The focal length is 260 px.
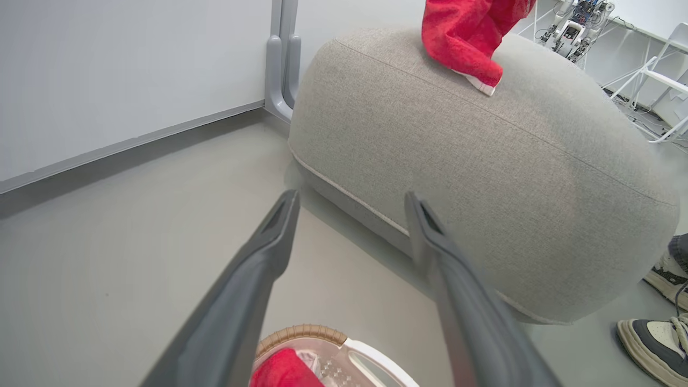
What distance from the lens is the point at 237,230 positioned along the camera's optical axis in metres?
0.483

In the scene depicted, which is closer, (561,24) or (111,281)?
(111,281)

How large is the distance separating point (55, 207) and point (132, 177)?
0.413 ft

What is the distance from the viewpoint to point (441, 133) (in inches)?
13.14

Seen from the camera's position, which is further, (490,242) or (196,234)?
(196,234)

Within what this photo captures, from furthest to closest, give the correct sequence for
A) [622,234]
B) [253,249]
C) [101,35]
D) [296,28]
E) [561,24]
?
[561,24], [296,28], [101,35], [622,234], [253,249]

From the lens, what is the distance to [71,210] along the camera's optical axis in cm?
42.5

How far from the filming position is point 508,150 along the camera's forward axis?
30.9 cm

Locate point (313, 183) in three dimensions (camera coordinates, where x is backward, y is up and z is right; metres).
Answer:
(-0.512, 0.003, -0.060)

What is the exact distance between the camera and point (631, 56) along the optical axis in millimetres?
2622

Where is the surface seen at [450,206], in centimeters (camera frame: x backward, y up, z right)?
(-36.0, -3.0, 14.6)

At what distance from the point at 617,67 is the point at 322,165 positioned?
4019 mm

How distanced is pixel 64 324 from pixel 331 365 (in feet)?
1.149

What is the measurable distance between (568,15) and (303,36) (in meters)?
3.129

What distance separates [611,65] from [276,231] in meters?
4.239

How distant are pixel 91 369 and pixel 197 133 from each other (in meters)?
0.506

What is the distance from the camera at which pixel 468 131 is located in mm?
321

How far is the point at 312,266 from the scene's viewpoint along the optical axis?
470mm

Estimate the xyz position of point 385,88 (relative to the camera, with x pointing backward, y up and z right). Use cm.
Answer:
(-35.6, 13.1, 5.6)

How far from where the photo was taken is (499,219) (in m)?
0.333

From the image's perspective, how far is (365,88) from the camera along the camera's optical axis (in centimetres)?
36.8

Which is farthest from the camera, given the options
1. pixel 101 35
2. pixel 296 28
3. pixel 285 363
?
pixel 296 28
